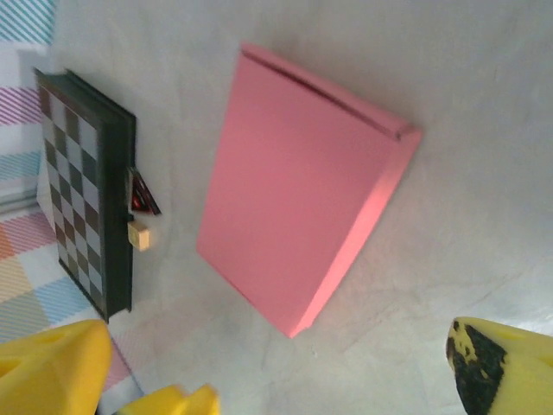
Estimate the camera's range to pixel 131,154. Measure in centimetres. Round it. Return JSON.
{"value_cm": 42}
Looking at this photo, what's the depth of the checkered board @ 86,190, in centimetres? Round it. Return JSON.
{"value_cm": 45}
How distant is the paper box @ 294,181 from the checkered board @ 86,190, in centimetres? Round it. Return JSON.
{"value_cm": 34}
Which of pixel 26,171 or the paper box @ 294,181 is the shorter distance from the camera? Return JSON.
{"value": "paper box @ 294,181"}
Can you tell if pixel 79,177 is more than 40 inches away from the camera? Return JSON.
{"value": false}
